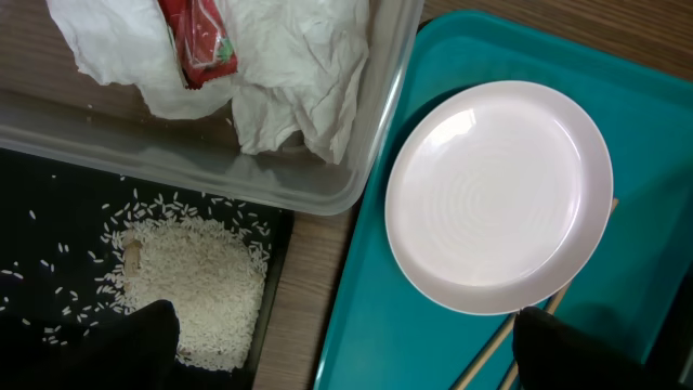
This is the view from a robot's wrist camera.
The z-distance from the camera to the spot at <440, 197> is 28.6 cm.
The spot at <589, 354> appears at a camera distance of 6.8 cm.
As the crow flies, the spot at <595, 346> to the spot at <340, 107> is 18.7 cm.
Relative to the spot at <595, 346>, the spot at <256, 111> is further back by 17.8 cm.
The spot at <340, 107> is at a depth of 22.7 cm.
The straight-line distance between the spot at <561, 235> and the spot at <256, 111> is 27.5 cm.
Looking through the camera, the spot at <390, 324> is about 30.7 cm away.
